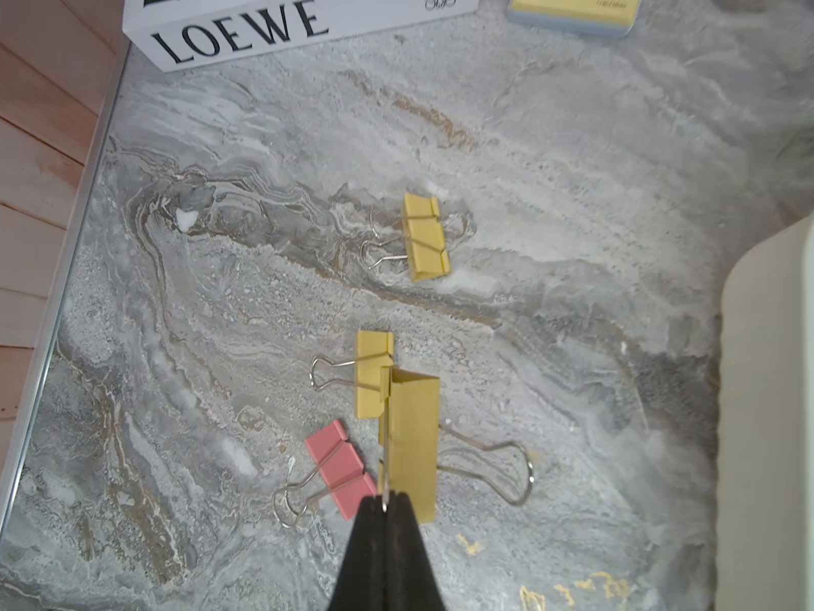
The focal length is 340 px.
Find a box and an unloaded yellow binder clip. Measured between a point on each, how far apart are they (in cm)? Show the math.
Box: at (187, 32), depth ≈ 25.9 cm
Unloaded yellow binder clip: at (428, 259), depth ≈ 21.4 cm
Gap across the image ≈ 24.4 cm
Depth gap = 25.9 - 21.4 = 4.5 cm
Straight-line distance = sqrt(gap across the image^2 + depth gap^2) = sqrt(24.4^2 + 4.5^2) = 24.8 cm
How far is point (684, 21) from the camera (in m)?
0.22
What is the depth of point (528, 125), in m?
0.23
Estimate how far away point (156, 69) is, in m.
0.30
